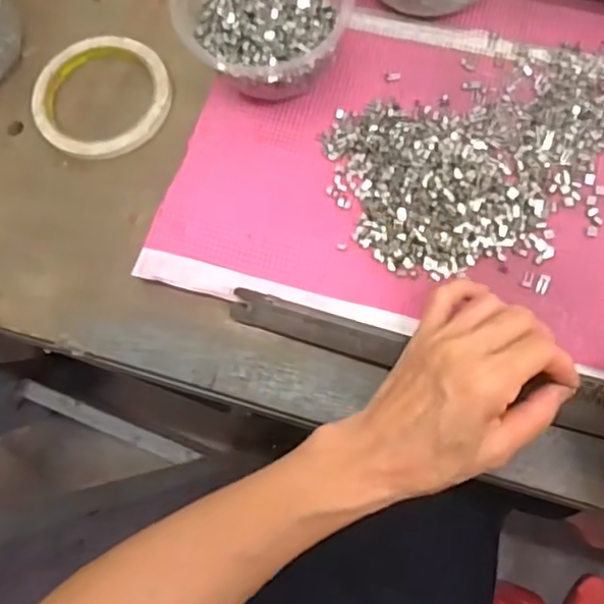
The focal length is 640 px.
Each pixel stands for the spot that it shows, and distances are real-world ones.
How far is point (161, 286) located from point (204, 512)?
0.523 ft

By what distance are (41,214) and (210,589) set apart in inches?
11.10

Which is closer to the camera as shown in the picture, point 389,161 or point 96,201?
point 389,161

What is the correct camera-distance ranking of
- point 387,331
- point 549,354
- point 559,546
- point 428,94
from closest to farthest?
point 549,354 → point 387,331 → point 428,94 → point 559,546

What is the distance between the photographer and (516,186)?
40.7 cm

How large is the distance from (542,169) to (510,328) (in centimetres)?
14.3

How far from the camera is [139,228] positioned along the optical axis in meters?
0.455

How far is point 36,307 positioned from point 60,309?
0.017m

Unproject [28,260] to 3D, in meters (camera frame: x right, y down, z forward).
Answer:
(-0.183, -0.029, 0.462)

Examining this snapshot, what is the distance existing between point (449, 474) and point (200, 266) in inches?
8.31

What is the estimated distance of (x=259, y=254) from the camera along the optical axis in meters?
0.430

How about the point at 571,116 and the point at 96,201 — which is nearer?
the point at 571,116

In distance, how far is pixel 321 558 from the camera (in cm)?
51.7

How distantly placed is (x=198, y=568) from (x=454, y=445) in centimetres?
14.3

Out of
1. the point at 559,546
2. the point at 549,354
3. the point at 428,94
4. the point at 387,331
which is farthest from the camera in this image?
the point at 559,546

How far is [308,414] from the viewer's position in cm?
40.9

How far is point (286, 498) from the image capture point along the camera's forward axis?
1.102 ft

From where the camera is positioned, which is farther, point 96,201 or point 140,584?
point 96,201

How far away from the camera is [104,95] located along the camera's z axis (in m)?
0.498

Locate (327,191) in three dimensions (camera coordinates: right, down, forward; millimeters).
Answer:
(19, -74, 430)

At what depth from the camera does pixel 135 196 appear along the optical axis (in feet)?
1.533

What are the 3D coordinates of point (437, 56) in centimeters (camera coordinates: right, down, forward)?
(9.9, -17.8, 44.8)

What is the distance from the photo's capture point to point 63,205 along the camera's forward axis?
0.473 m
